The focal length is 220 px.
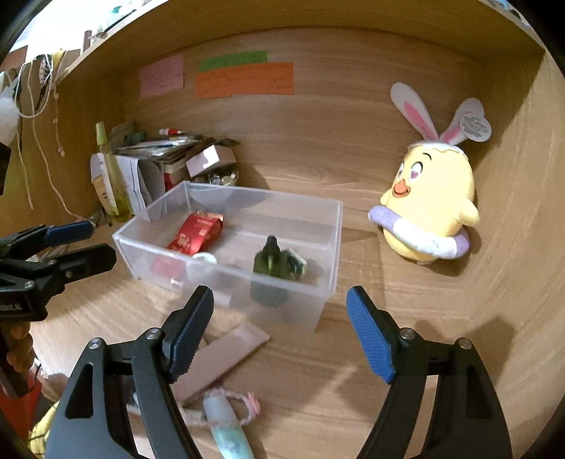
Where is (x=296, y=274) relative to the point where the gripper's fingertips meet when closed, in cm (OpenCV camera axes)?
(2.0, 1.1, 12.7)

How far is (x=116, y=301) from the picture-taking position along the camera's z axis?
22.3 centimetres

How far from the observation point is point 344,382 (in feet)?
0.528

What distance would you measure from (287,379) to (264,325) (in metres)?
0.066

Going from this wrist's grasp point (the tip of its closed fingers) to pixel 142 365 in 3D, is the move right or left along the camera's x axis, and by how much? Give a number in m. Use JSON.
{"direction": "left", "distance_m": 0.046}

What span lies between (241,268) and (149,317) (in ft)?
0.455

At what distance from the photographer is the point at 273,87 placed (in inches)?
12.81

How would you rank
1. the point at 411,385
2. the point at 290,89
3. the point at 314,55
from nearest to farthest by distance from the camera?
the point at 411,385
the point at 314,55
the point at 290,89

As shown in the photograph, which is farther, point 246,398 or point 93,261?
point 246,398

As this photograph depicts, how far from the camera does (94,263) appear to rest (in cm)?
10.2

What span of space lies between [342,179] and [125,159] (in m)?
0.412

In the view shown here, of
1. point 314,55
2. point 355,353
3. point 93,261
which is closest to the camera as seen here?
point 93,261

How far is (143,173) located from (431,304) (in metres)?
0.492

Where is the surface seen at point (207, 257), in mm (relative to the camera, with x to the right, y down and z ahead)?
(-88, 29, 262)

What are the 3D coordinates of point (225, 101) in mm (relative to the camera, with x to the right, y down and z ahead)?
(-103, -260, 362)

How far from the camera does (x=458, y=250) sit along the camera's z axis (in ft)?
0.645

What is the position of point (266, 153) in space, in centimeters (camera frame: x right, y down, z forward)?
(-2.3, -15.7, 40.4)

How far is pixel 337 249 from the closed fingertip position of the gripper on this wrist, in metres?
0.095

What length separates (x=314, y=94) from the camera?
1.032ft

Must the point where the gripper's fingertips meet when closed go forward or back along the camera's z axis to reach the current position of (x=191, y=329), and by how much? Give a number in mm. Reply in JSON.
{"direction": "back", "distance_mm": 50}

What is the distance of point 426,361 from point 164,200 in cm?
34.2

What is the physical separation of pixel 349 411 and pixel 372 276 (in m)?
0.178

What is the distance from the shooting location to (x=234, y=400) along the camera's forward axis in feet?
0.486

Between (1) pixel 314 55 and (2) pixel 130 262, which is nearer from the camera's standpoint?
(2) pixel 130 262

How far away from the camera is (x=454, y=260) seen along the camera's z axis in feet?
0.897

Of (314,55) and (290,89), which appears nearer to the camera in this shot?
(314,55)

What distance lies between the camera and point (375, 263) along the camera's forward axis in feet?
0.951
